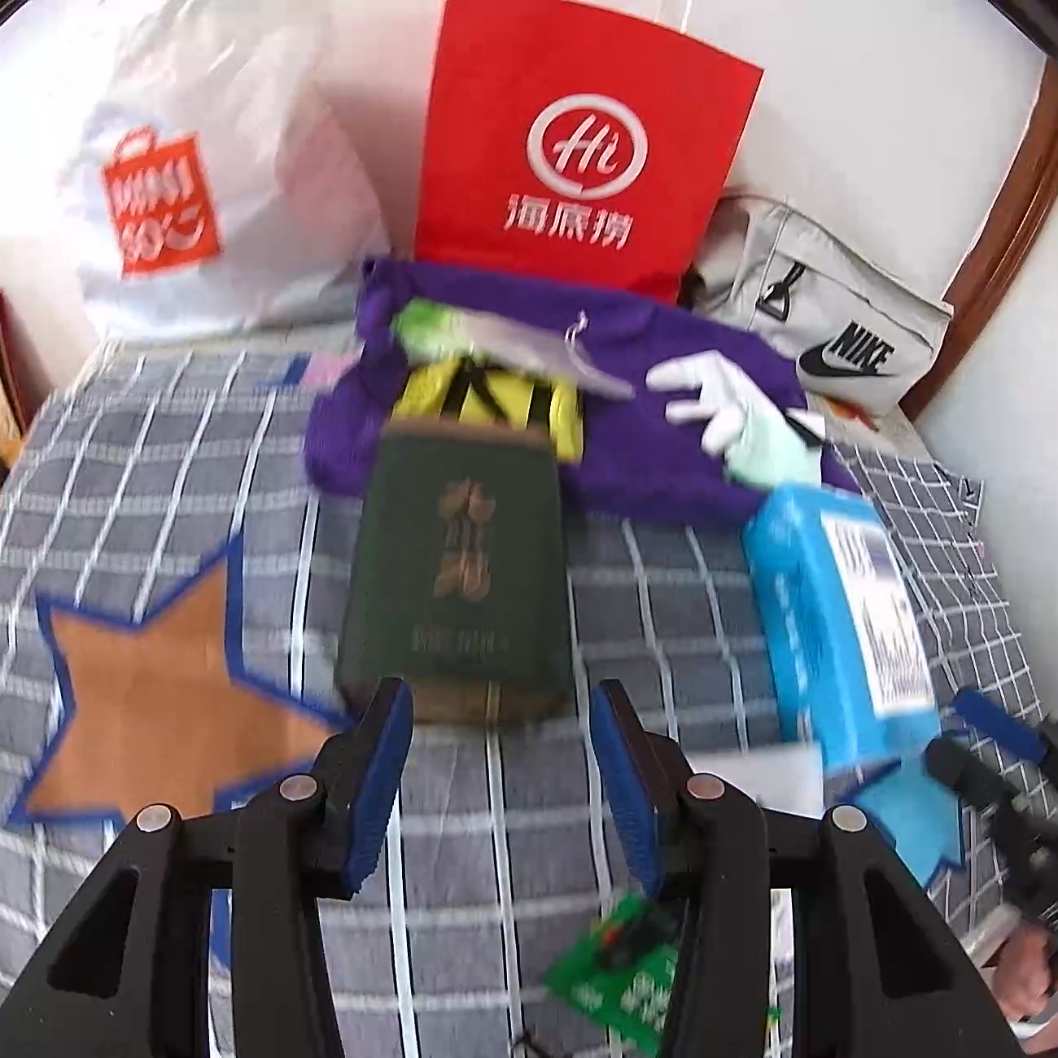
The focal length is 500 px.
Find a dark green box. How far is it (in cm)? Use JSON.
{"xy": [459, 571], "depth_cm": 17.2}
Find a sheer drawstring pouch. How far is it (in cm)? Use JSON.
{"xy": [550, 357], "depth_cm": 28.4}
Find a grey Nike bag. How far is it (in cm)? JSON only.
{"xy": [828, 325], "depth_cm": 35.5}
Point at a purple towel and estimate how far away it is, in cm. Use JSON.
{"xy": [681, 456], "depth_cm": 30.2}
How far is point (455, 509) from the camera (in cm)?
18.5
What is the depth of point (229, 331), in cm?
29.8
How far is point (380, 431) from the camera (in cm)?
20.6
